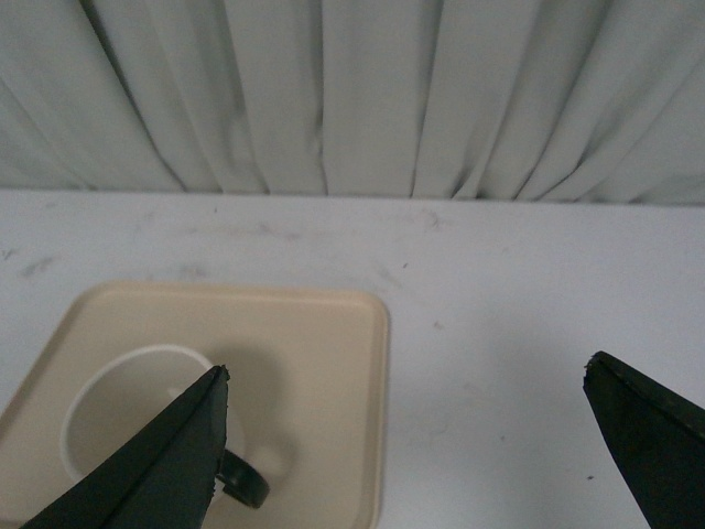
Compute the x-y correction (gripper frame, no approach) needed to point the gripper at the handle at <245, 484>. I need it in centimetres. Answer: 7 cm to the left / 17 cm down.
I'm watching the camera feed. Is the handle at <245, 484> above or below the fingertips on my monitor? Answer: Below.
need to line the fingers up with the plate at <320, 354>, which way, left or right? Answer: Left.
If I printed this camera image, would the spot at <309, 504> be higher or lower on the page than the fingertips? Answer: Lower.
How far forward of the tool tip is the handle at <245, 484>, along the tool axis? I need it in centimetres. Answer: 9 cm.
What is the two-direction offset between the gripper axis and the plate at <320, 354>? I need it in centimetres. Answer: 4 cm to the left / 19 cm down.
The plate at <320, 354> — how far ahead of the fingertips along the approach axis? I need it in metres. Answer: 0.23 m.
